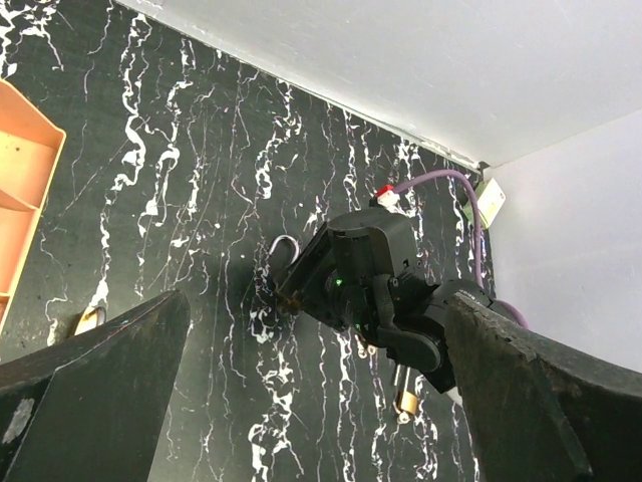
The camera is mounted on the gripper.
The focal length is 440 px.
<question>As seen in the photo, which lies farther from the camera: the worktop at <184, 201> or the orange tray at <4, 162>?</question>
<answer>worktop</answer>
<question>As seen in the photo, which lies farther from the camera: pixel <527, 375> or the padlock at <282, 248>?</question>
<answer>padlock at <282, 248></answer>
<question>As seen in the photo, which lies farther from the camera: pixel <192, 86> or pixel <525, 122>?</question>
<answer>pixel <525, 122></answer>
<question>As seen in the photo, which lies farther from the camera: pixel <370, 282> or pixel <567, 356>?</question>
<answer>pixel <370, 282></answer>
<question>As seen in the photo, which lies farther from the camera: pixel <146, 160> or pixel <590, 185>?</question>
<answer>pixel <590, 185></answer>
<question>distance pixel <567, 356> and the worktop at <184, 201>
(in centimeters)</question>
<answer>48.4</answer>
